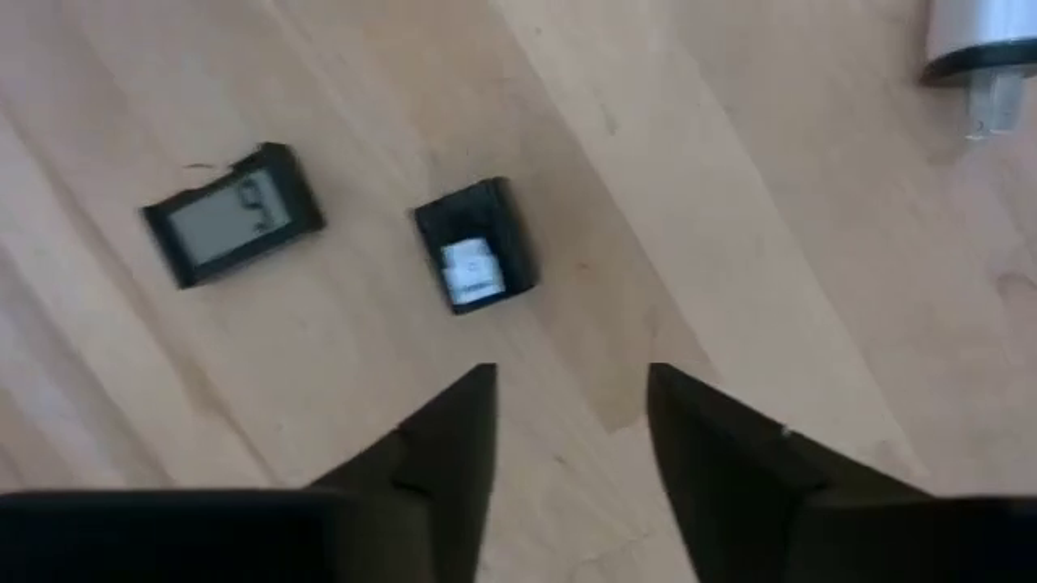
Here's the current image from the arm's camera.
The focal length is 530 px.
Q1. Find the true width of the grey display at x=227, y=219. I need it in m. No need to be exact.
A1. about 0.03 metres

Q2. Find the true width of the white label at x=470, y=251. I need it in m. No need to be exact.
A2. about 0.02 metres

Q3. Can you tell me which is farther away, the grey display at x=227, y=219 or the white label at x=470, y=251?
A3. the grey display

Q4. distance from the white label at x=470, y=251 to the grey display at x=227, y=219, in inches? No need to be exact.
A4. about 4 inches

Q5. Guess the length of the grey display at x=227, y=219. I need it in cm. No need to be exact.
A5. about 6 centimetres

